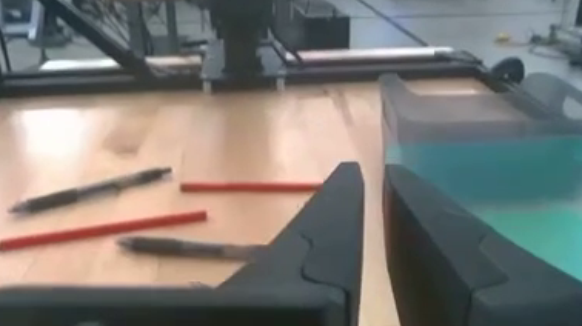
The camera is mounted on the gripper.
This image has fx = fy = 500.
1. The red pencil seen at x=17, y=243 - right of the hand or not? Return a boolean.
False
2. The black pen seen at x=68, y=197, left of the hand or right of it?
Left
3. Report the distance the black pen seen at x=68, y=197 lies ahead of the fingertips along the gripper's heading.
30 centimetres
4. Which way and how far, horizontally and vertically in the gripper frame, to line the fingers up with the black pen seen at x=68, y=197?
Left by 24 centimetres / down by 18 centimetres
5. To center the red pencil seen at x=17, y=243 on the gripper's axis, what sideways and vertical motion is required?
Left by 25 centimetres / down by 18 centimetres
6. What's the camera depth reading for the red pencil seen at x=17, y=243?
39 centimetres
